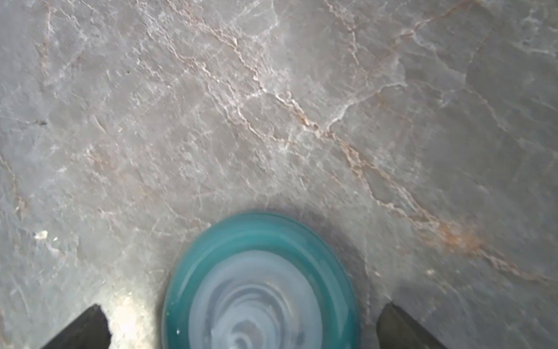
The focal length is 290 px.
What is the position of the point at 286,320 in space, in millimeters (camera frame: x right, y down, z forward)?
(2, 40, 88)

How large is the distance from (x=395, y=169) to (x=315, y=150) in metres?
0.03

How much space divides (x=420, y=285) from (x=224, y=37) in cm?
13.0

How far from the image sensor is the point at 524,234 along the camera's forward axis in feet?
0.39

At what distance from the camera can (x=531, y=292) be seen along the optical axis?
0.12 metres

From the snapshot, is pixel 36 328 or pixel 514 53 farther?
pixel 514 53

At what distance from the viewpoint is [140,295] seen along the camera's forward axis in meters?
0.11

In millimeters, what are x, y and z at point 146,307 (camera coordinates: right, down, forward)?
(-54, 50, 112)

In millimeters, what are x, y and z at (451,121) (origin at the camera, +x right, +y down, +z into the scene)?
(70, -21, 129)

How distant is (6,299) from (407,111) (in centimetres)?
18.9

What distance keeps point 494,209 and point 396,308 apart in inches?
2.24

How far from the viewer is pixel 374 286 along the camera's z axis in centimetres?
11.5

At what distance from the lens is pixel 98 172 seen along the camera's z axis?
12.4cm

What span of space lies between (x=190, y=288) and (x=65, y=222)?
0.07 m

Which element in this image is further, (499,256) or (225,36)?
(225,36)

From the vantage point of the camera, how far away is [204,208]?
0.12 metres

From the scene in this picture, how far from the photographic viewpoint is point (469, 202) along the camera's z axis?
0.12 m

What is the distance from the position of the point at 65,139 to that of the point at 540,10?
0.22 metres

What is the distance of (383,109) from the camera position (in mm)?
130

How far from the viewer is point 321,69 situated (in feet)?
0.44
